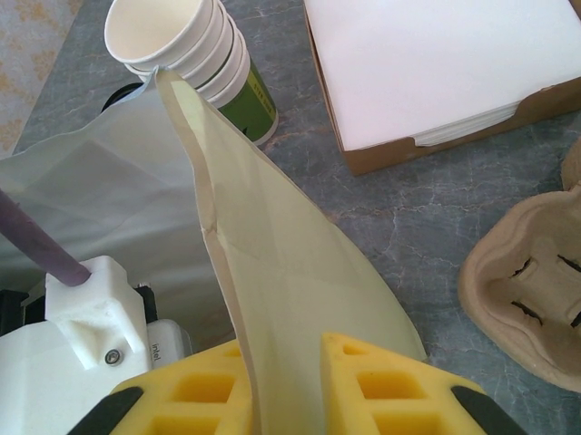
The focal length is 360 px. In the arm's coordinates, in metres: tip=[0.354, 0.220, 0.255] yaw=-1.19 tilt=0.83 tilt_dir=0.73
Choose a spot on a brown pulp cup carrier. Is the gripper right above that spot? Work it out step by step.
Brown pulp cup carrier: at (519, 287)
Going straight down, the gripper lands at: (295, 347)
Error right in the image ≈ 0.095 m
Error up in the image ≈ 0.031 m
Image right, in the arm's axes = (cos(yaw), sin(yaw)) = (cos(-1.19), sin(-1.19)) = (0.372, -0.928)
Image up, in the arm's axes = (-sin(yaw), cos(yaw)) = (0.928, 0.372)
Move = error right · image right + error up · image up = 0.095 · (0.372, -0.928) + 0.031 · (0.928, 0.372) = (0.064, -0.077) m
New position = tip + move = (0.354, 0.220) + (0.064, -0.077) = (0.418, 0.143) m
Distance to move = √(0.064² + (-0.077)²) = 0.100 m
Lined up (within 0.02 m)? 0.100 ≥ 0.02, so no
